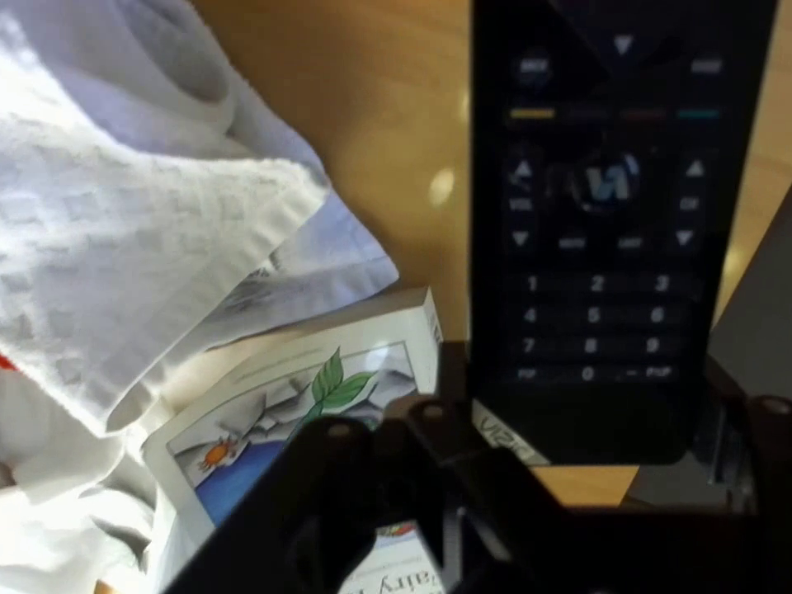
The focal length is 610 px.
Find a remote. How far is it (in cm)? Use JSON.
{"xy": [618, 79], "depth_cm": 11.3}
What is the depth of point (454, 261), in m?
0.279
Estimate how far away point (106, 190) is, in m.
0.232
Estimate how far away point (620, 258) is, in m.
0.128
